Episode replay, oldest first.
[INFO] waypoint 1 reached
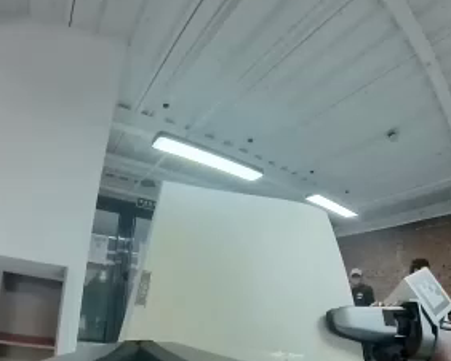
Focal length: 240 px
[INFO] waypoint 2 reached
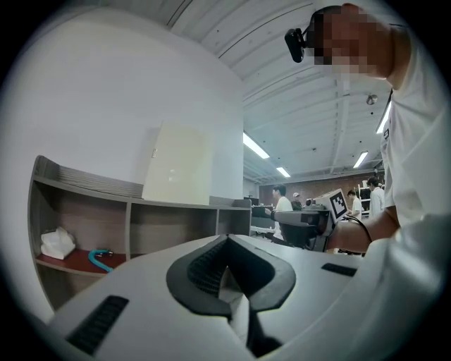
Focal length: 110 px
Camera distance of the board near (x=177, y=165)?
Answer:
1.2 ft.
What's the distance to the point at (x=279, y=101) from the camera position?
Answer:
4.7 ft.
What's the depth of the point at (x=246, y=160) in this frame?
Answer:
12.2 ft.
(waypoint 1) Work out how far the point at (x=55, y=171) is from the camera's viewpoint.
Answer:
3.2 ft.
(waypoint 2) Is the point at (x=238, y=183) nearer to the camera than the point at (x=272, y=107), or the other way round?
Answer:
The point at (x=238, y=183).
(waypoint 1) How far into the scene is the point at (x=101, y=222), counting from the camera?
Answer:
10.5 ft.
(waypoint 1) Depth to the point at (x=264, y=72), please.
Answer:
6.6 ft.
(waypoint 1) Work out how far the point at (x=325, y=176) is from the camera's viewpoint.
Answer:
12.2 ft.
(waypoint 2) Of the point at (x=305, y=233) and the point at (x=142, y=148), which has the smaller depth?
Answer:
The point at (x=305, y=233).
